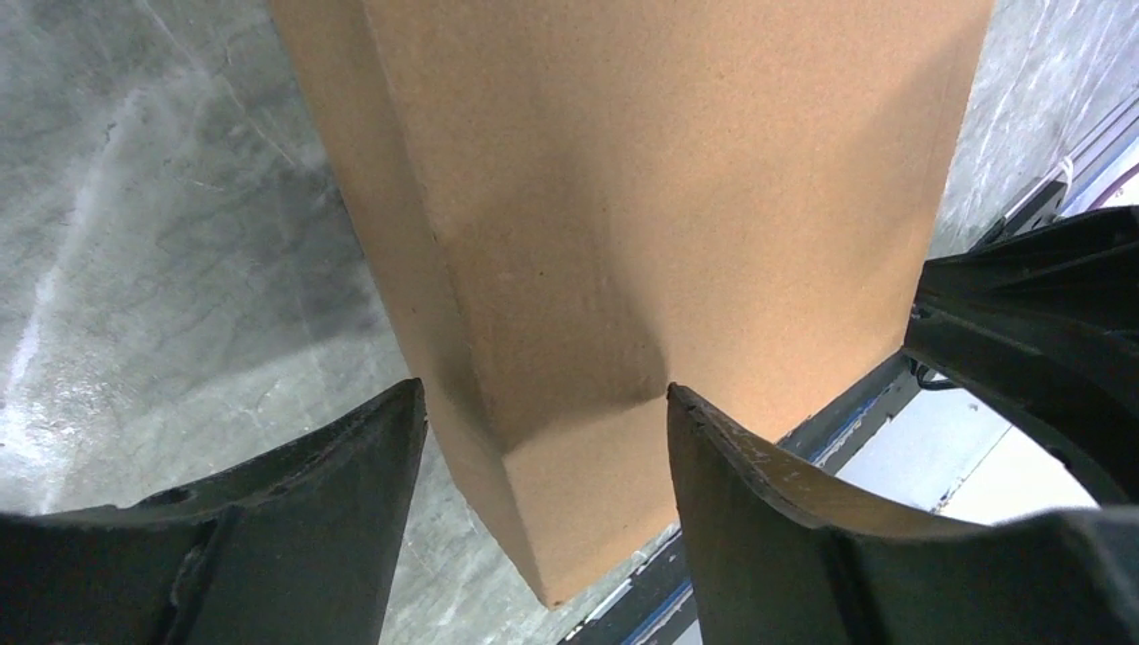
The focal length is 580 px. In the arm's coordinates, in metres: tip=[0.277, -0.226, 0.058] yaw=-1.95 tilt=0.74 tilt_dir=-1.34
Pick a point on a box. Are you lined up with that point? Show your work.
Box: at (642, 174)
Going straight down, the gripper lands at: (544, 394)
Offset right in the image ≈ 0.015 m
Offset up in the image ≈ 0.058 m
Image right, in the arm's axes = (cos(yaw), sin(yaw)) = (cos(-1.95), sin(-1.95)) = (-0.370, -0.929)
Image up, in the arm's axes = (-sin(yaw), cos(yaw)) = (0.929, -0.370)
Move = offset right · image right + offset up · image up = 0.015 · (-0.370, -0.929) + 0.058 · (0.929, -0.370) = (0.048, -0.035) m
Target = tip + move = (0.277, -0.226) + (0.048, -0.035) = (0.325, -0.261) m
Length of the move = √(0.048² + (-0.035)²) = 0.059 m
Lined up (within 0.02 m)? 0.059 ≥ 0.02, so no
